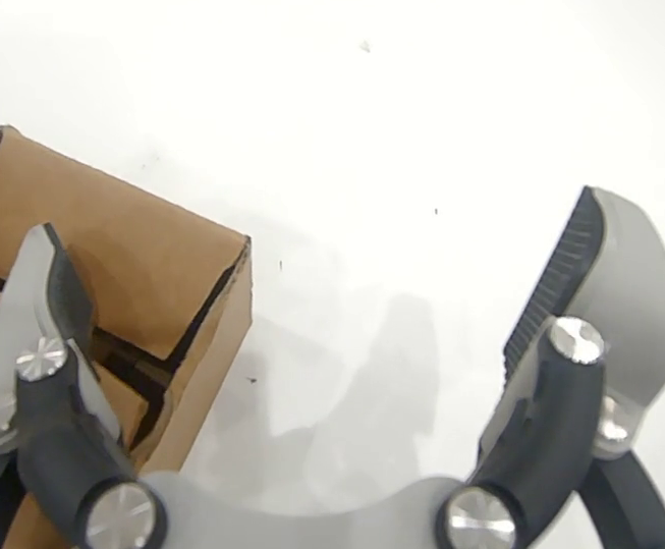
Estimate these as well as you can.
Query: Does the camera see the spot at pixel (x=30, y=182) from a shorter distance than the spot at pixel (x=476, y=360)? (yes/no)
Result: yes
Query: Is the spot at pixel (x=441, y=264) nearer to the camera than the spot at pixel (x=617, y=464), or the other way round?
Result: the spot at pixel (x=617, y=464)
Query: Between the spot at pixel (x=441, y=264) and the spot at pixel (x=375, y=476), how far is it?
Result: approximately 3.6 inches
